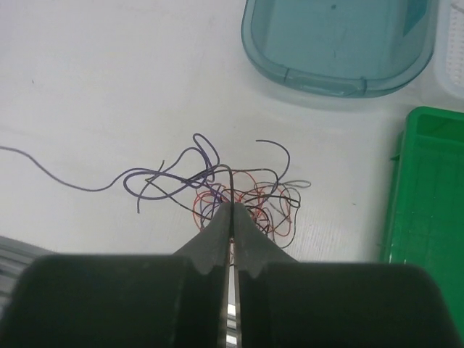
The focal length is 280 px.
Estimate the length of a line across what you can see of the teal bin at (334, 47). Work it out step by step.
Actual size ≈ 24.3 cm
Edge pixels: (244, 48), (432, 48)
Size in the image = 432 − 244 = 188 px
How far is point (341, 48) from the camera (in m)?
0.467
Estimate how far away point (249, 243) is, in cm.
8.9
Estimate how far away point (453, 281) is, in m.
0.386
